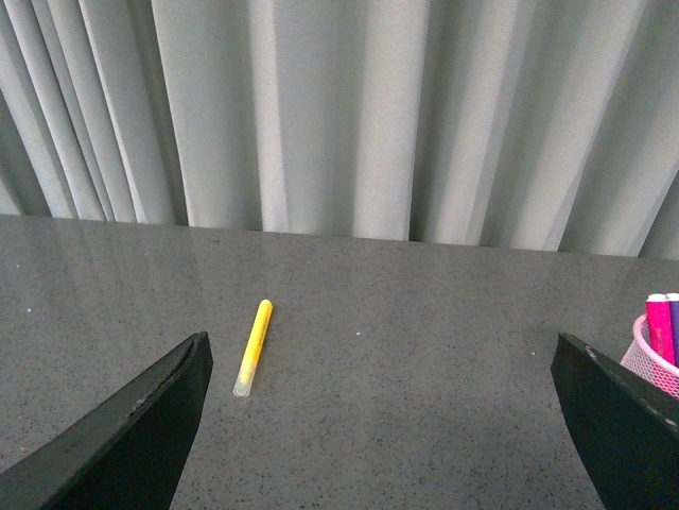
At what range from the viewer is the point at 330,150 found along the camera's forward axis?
629 millimetres

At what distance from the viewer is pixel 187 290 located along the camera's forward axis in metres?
0.544

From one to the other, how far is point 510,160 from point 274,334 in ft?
1.412

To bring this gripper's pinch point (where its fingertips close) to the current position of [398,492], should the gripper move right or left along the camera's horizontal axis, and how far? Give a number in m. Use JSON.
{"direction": "right", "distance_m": 0.037}

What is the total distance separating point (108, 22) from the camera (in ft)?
1.718

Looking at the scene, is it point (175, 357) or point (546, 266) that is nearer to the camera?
point (175, 357)

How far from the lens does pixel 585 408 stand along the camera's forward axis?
0.088 meters

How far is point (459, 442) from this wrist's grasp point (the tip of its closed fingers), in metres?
0.312

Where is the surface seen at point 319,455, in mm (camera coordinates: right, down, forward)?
(-16, 161, 350)

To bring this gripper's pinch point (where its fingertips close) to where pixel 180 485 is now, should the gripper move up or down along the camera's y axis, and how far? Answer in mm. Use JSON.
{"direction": "down", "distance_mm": 150}

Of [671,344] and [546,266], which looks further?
[546,266]

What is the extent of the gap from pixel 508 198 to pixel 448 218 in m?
0.101

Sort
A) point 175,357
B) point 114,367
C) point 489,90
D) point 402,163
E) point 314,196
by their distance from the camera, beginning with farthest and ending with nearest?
point 314,196 → point 402,163 → point 489,90 → point 114,367 → point 175,357

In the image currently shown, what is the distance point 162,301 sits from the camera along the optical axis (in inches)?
20.58

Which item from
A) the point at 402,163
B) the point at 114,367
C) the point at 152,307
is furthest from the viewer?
the point at 402,163

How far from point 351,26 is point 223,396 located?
469 mm

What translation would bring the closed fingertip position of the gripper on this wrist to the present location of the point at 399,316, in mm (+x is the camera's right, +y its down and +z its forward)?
(64, 45, 413)

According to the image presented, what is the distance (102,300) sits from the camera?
20.51 inches

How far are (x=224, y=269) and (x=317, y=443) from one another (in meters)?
0.307

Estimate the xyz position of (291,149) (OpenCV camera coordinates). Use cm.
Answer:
(-6.8, -15.8, 60.0)

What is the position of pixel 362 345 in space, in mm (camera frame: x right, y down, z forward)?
(25, 93, 467)

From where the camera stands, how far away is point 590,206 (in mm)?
652

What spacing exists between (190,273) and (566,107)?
0.548 metres

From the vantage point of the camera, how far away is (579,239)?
684 millimetres

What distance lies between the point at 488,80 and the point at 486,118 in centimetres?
4.8

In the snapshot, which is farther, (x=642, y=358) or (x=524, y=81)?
(x=524, y=81)

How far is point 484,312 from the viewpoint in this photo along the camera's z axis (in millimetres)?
527
